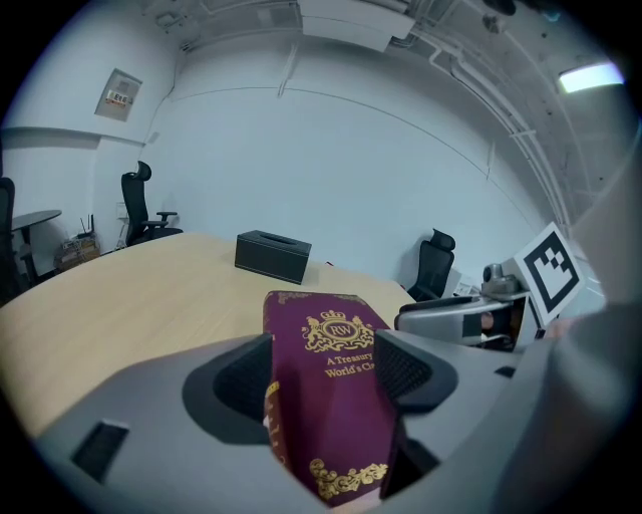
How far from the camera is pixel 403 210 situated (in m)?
1.33

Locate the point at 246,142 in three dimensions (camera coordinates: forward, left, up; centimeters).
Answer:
(115.7, 72.8, 113.0)

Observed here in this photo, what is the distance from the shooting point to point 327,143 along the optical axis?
1.18 m

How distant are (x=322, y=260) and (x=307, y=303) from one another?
1.28 metres

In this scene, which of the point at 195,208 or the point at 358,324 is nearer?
the point at 358,324

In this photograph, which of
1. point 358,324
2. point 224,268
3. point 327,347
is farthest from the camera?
point 224,268

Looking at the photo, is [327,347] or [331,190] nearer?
[327,347]

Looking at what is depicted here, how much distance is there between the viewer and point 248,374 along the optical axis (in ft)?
0.20

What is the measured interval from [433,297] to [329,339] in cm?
118.6

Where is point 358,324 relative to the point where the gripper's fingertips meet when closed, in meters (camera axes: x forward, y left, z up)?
(0.078, -0.041, -0.035)

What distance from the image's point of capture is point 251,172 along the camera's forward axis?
1.25 metres

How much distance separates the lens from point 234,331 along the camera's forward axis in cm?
20.9

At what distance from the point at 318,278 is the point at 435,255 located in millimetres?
1396

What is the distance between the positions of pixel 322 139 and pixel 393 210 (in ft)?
3.10

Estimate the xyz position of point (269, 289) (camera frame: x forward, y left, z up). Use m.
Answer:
(0.356, 0.128, -0.077)

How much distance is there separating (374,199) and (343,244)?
0.52m

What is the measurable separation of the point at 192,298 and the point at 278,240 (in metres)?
0.29

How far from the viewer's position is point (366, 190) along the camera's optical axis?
1.29 meters

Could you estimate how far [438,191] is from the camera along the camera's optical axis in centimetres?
126.9

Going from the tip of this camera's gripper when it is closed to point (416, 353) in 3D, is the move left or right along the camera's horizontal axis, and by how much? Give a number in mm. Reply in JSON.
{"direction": "right", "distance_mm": 35}

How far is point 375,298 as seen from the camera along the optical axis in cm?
46.5

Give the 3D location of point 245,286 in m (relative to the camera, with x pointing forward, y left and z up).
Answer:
(0.334, 0.182, -0.067)

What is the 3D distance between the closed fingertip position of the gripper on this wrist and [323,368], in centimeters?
4.7

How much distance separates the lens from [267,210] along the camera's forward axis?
4.437ft

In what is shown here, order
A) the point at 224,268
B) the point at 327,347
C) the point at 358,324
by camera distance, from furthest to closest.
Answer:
the point at 224,268, the point at 358,324, the point at 327,347

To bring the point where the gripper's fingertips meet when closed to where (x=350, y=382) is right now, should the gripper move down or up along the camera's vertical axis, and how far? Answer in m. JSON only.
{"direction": "down", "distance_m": 0.055}

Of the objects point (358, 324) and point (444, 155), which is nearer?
point (358, 324)
